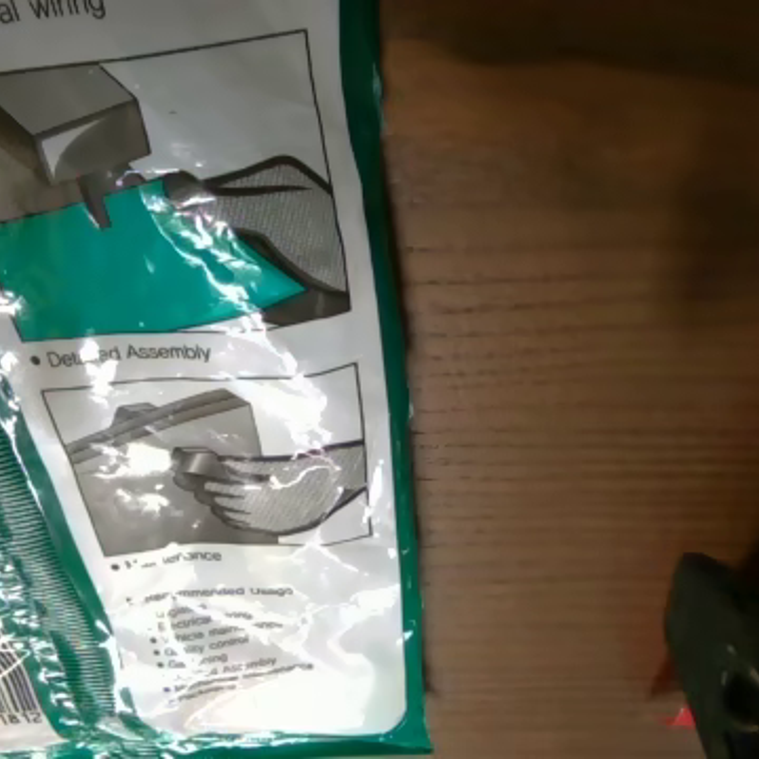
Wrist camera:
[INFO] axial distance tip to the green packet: 0.02 m
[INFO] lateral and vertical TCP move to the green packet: left 0.04 m and up 0.04 m
